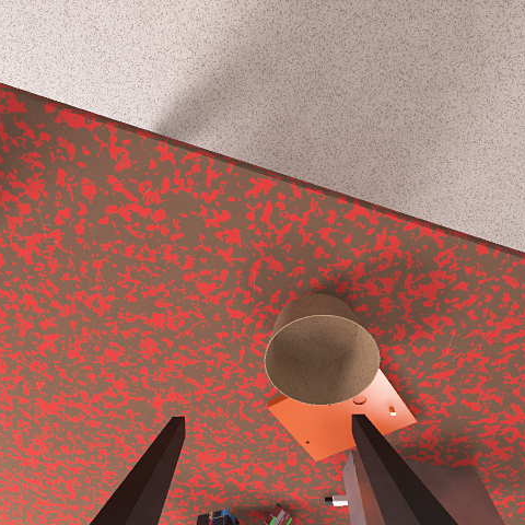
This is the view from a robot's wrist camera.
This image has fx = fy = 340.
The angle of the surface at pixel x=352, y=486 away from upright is 1°.
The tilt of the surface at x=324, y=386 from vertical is 10°.
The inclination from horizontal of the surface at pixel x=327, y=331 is 0°.
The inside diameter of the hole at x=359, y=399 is 0.017 meters.
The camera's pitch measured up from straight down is 24°.
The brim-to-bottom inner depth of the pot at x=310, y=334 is 0.055 meters.
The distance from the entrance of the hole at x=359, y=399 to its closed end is 0.003 meters.
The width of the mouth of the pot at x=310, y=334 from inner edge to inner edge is 0.114 meters.
